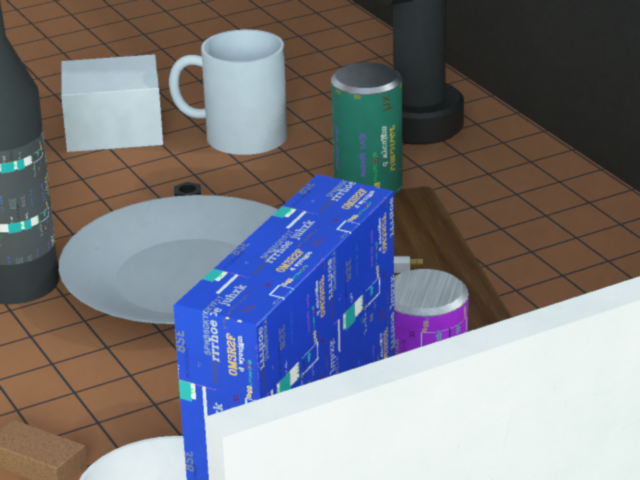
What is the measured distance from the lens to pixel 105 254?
173.9 cm

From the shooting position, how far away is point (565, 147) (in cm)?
192.3

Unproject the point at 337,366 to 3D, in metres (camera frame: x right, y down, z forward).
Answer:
(0.011, 0.082, 1.247)

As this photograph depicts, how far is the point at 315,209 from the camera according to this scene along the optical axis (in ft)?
4.098

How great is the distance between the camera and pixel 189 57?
192.6 centimetres

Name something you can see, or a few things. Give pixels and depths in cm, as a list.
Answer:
- box [111,103]: 192.2 cm
- can [367,125]: 178.3 cm

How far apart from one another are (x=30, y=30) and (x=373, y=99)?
60.1 cm

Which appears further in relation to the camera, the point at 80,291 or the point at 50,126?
the point at 50,126

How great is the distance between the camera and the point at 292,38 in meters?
2.178

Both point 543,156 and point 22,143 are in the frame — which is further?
point 543,156

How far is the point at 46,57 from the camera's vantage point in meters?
2.151

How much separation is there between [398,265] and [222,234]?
0.174 metres

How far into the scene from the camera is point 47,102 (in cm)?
204.8

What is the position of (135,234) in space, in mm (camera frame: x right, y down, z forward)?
(-170, -5, 1769)

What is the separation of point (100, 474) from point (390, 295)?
0.268 metres

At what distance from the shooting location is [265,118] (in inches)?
75.38

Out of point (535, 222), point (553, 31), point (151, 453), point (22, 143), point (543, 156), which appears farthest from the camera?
point (553, 31)

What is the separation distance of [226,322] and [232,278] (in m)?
0.046
